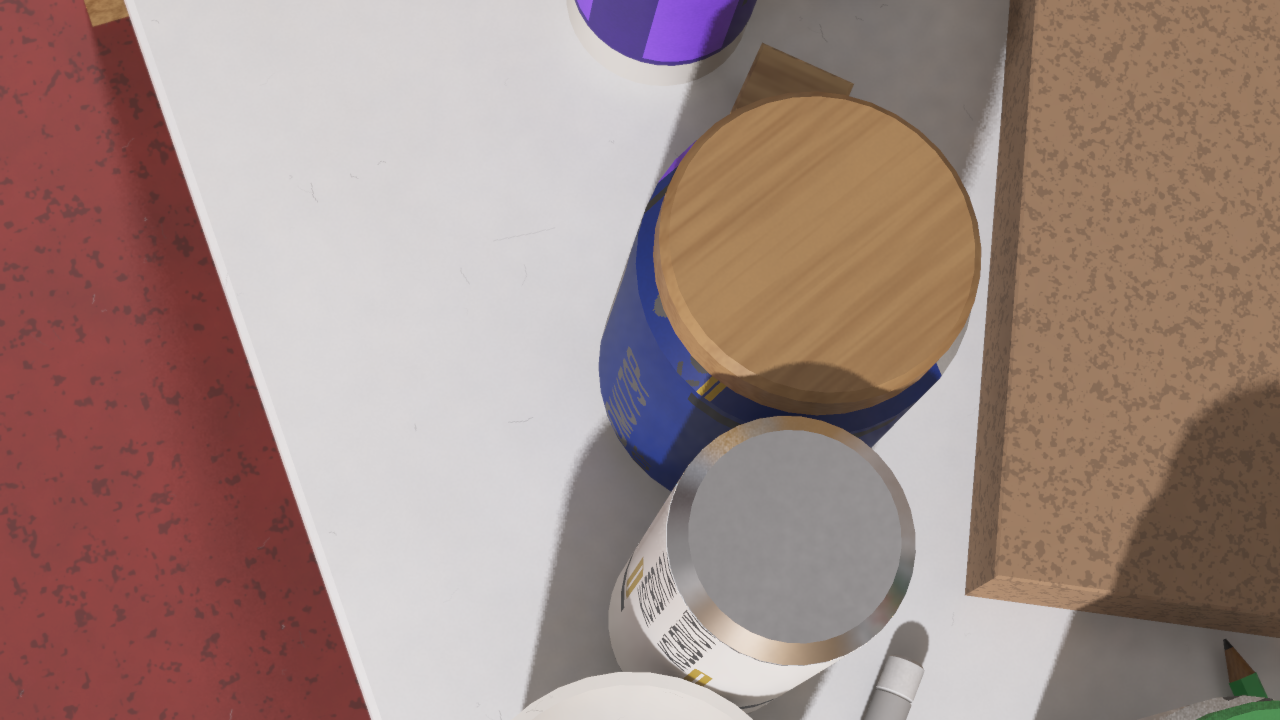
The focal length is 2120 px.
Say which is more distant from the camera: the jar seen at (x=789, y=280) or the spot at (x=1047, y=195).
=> For the jar seen at (x=789, y=280) versus the spot at (x=1047, y=195), the deeper object is the spot at (x=1047, y=195).
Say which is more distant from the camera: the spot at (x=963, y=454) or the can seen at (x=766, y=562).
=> For the spot at (x=963, y=454) versus the can seen at (x=766, y=562), the deeper object is the spot at (x=963, y=454).
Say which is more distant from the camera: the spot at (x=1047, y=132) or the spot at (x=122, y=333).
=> For the spot at (x=1047, y=132) versus the spot at (x=122, y=333), the deeper object is the spot at (x=122, y=333).
